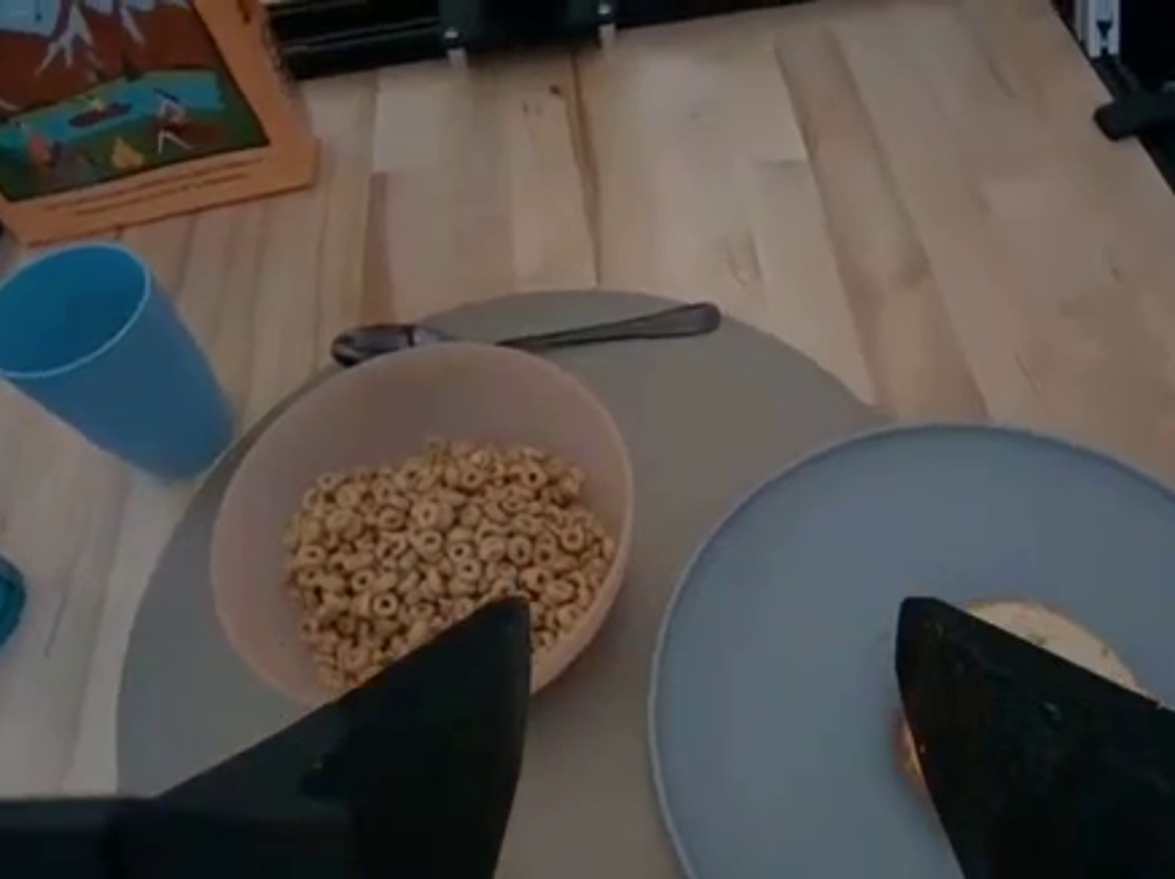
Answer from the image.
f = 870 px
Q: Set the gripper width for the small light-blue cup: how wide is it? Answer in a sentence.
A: To fit around the small light-blue cup, the fingers should spread 7.1 centimetres.
